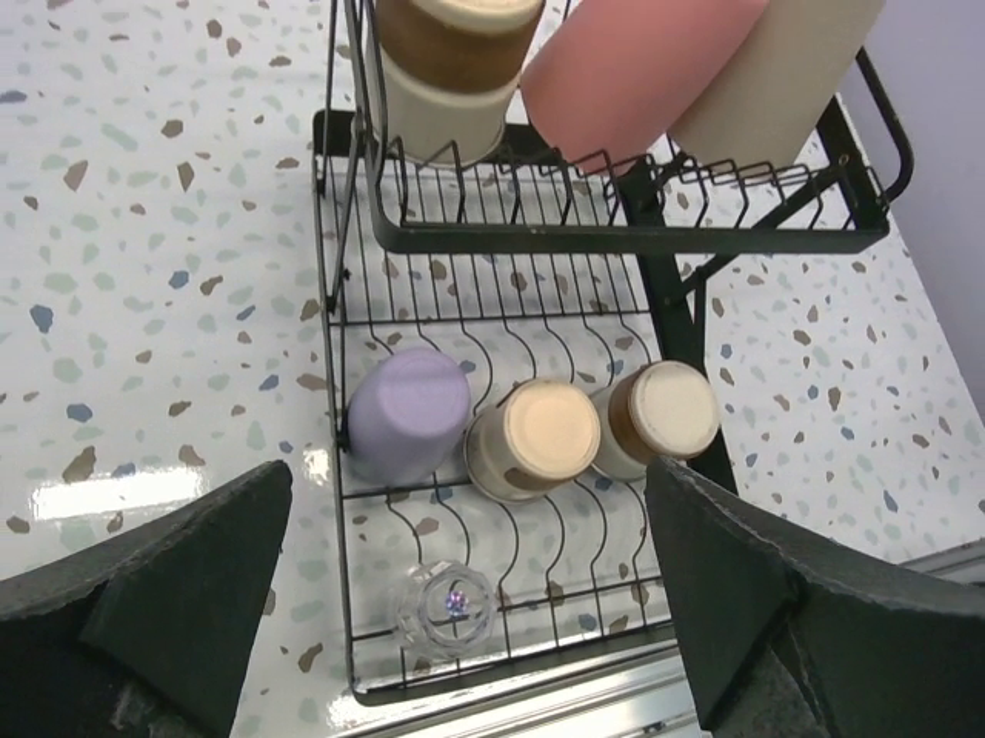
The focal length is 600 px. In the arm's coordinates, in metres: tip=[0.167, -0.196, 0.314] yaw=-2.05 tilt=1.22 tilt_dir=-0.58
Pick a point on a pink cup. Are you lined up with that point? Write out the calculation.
Pink cup: pixel (624, 65)
Going straight down, the gripper lands at: (370, 555)
Offset right in the image ≈ 0.077 m
Offset up in the image ≈ 0.195 m
Image right, in the arm's axes = (cos(yaw), sin(yaw)) = (cos(-2.05), sin(-2.05)) = (-0.461, -0.887)
Image up, in the arm's axes = (-sin(yaw), cos(yaw)) = (0.887, -0.461)
Move = offset right × image right + offset up × image up = 0.077 × (-0.461, -0.887) + 0.195 × (0.887, -0.461) = (0.137, -0.158) m
New position = tip + move = (0.167, -0.196) + (0.137, -0.158) = (0.304, -0.354) m
Length of the move = √(0.137² + (-0.158)²) = 0.209 m
Lined up (within 0.02 m)? 0.209 ≥ 0.02, so no
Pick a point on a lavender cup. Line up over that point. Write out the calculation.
Lavender cup: pixel (411, 403)
Going straight down, the gripper lands at: (370, 555)
Offset right in the image ≈ 0.006 m
Offset up in the image ≈ 0.071 m
Image right, in the arm's axes = (cos(yaw), sin(yaw)) = (cos(-2.05), sin(-2.05)) = (-0.461, -0.887)
Image up, in the arm's axes = (-sin(yaw), cos(yaw)) = (0.887, -0.461)
Move = offset right × image right + offset up × image up = 0.006 × (-0.461, -0.887) + 0.071 × (0.887, -0.461) = (0.060, -0.038) m
New position = tip + move = (0.167, -0.196) + (0.060, -0.038) = (0.227, -0.234) m
Length of the move = √(0.060² + (-0.038)²) = 0.071 m
Lined up before the move (within 0.02 m)? 0.071 ≥ 0.02, so no
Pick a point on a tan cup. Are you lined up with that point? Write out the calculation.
Tan cup: pixel (528, 445)
Going straight down, the gripper lands at: (370, 555)
Offset right in the image ≈ 0.080 m
Offset up in the image ≈ 0.058 m
Image right, in the arm's axes = (cos(yaw), sin(yaw)) = (cos(-2.05), sin(-2.05)) = (-0.461, -0.887)
Image up, in the arm's axes = (-sin(yaw), cos(yaw)) = (0.887, -0.461)
Move = offset right × image right + offset up × image up = 0.080 × (-0.461, -0.887) + 0.058 × (0.887, -0.461) = (0.015, -0.098) m
New position = tip + move = (0.167, -0.196) + (0.015, -0.098) = (0.182, -0.294) m
Length of the move = √(0.015² + (-0.098)²) = 0.099 m
Lined up (within 0.02 m)? 0.099 ≥ 0.02, so no
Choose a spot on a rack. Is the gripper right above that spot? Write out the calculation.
Rack: pixel (520, 265)
Going straight down, the gripper lands at: (370, 555)
Offset right in the image ≈ 0.112 m
Offset up in the image ≈ 0.249 m
Image right, in the arm's axes = (cos(yaw), sin(yaw)) = (cos(-2.05), sin(-2.05)) = (-0.461, -0.887)
Image up, in the arm's axes = (-sin(yaw), cos(yaw)) = (0.887, -0.461)
Move = offset right × image right + offset up × image up = 0.112 × (-0.461, -0.887) + 0.249 × (0.887, -0.461) = (0.169, -0.214) m
New position = tip + move = (0.167, -0.196) + (0.169, -0.214) = (0.336, -0.410) m
Length of the move = √(0.169² + (-0.214)²) = 0.273 m
Lined up (within 0.02 m)? 0.273 ≥ 0.02, so no
